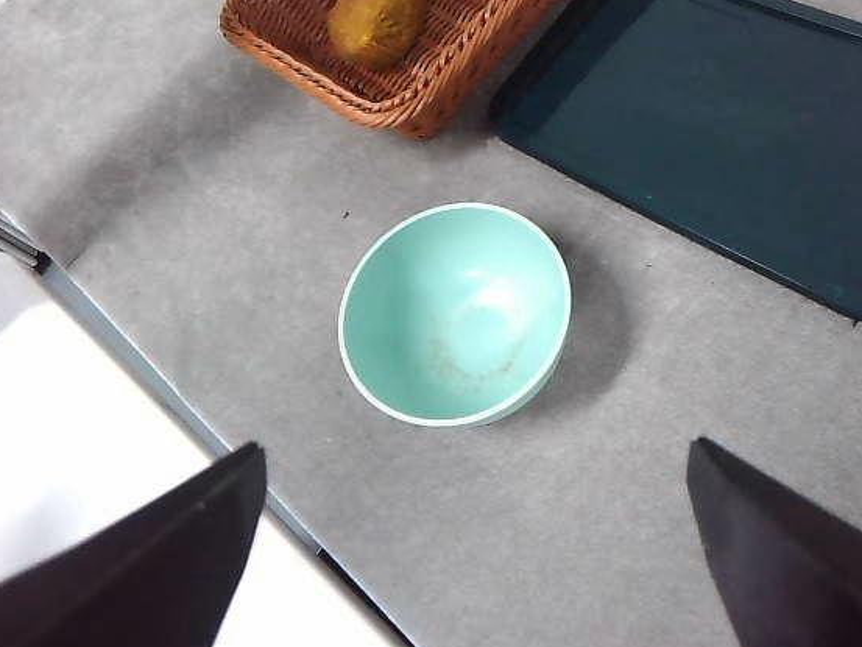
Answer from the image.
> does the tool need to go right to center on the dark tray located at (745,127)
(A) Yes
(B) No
(A)
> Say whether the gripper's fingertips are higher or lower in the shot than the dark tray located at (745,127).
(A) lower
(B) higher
(A)
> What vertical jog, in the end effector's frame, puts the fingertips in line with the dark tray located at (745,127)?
up: 16 mm
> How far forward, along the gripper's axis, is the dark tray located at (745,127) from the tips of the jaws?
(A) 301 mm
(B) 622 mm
(A)
